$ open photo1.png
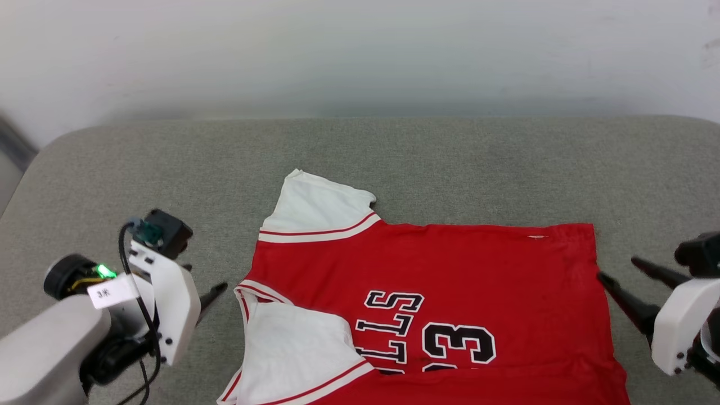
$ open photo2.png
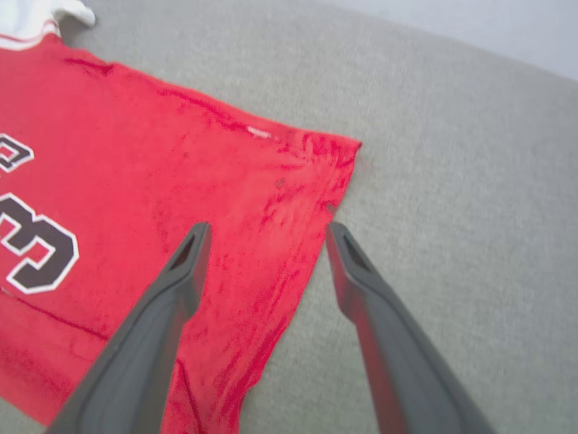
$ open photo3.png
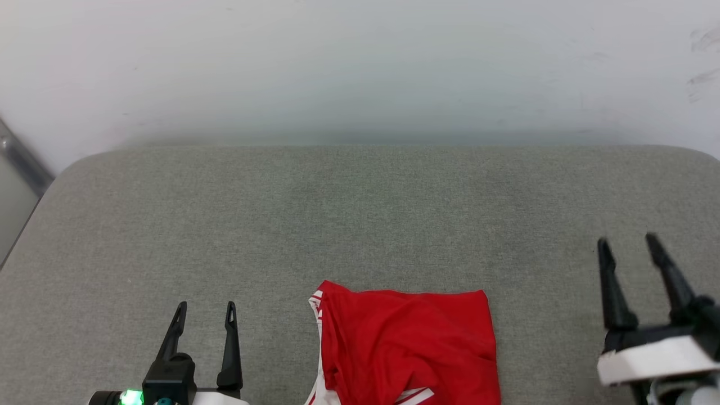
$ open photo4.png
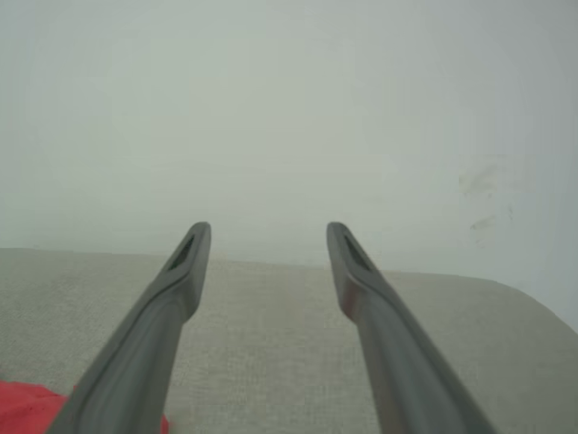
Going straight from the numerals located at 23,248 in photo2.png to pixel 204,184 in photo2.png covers 127 mm.
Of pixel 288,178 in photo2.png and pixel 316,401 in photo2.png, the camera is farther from pixel 288,178 in photo2.png.
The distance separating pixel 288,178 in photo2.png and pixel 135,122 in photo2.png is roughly 129 mm.
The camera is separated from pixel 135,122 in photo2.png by 222 mm.
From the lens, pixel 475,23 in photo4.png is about 516 mm away.
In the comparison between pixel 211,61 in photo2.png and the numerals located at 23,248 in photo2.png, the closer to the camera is the numerals located at 23,248 in photo2.png.
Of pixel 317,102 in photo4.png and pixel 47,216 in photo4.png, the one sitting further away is pixel 47,216 in photo4.png.
